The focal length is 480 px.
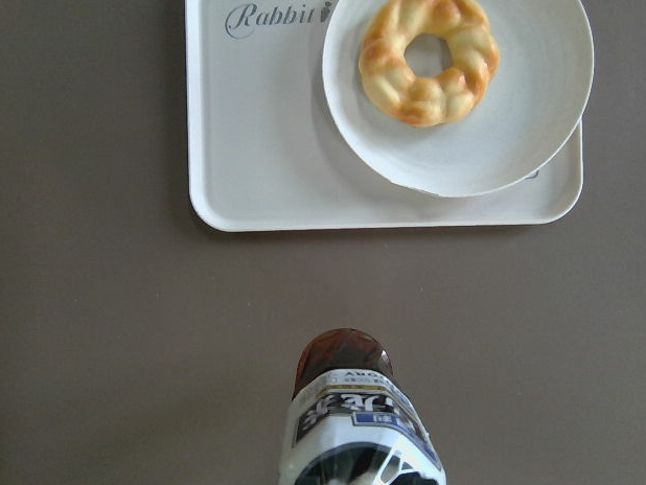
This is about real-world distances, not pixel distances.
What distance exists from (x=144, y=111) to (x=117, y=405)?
247mm

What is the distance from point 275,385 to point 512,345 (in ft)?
0.638

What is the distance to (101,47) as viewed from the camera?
0.405 m

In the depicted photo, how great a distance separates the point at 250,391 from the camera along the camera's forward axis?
15.74 inches

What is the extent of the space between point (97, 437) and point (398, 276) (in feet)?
0.941

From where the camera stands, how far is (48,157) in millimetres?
409

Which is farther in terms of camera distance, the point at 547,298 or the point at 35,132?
the point at 35,132

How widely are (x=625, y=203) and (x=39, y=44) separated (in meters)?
0.500

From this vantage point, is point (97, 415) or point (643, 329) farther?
point (97, 415)

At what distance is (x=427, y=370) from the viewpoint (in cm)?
39.1

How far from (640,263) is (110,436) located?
1.491ft

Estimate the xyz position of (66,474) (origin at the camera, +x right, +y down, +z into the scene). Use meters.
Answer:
(-0.218, 0.197, 0.410)

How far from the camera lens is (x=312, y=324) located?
396mm

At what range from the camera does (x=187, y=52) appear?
390mm

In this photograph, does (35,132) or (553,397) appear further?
(35,132)

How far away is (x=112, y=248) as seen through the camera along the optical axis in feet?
1.332

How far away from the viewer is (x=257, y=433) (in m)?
0.400

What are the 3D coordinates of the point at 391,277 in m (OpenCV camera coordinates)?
(0.056, 0.028, 0.392)

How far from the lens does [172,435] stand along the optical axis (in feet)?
1.325

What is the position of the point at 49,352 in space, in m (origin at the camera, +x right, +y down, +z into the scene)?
(-0.232, 0.094, 0.410)

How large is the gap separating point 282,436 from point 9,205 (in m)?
0.302
